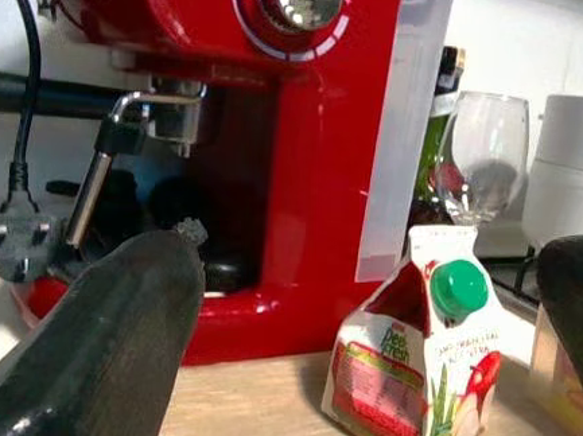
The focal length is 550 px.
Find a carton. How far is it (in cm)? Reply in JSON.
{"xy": [415, 368], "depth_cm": 26.6}
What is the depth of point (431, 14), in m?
0.357
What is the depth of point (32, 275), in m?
0.318
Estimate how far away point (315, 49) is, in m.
0.321
